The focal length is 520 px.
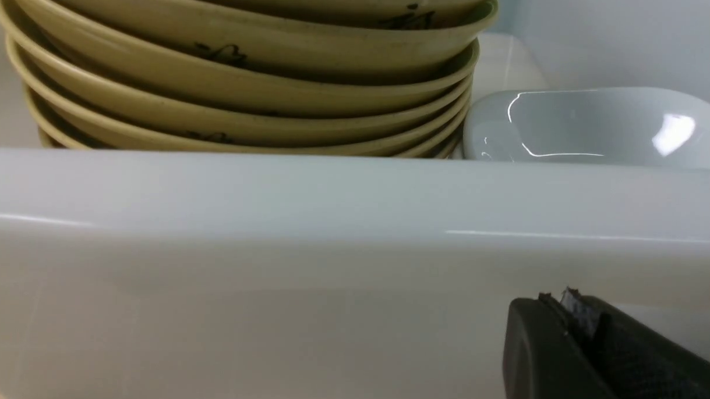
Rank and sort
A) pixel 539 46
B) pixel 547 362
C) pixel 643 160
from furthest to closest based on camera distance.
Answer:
pixel 539 46
pixel 643 160
pixel 547 362

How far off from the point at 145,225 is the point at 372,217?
0.045 m

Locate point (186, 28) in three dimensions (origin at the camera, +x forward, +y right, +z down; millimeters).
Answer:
(154, -49, -50)

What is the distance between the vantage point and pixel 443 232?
0.349 feet

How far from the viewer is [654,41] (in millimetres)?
343

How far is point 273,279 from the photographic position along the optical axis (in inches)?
4.34

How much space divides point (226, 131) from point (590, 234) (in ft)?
0.383

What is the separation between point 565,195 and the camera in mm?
116

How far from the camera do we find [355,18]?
6.45 inches

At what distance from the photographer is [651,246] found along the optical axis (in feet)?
0.354

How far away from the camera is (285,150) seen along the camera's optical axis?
0.182 metres

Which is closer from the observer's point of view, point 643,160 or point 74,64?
point 74,64

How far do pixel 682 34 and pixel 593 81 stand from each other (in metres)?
0.097

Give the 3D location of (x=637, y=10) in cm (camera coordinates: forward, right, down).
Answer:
(36.6, 19.5, -13.1)

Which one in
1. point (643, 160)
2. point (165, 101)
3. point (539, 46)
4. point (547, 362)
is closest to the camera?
point (547, 362)

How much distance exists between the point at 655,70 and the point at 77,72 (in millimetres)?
331

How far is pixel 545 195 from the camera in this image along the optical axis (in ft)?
0.380

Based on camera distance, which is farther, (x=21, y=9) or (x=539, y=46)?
(x=539, y=46)

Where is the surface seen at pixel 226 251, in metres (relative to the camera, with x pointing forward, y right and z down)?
(0.104, -0.025, 0.010)

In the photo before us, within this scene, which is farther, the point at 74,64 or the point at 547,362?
the point at 74,64

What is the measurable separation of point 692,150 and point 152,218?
233mm

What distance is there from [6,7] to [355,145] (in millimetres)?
128

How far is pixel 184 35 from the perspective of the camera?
156 millimetres
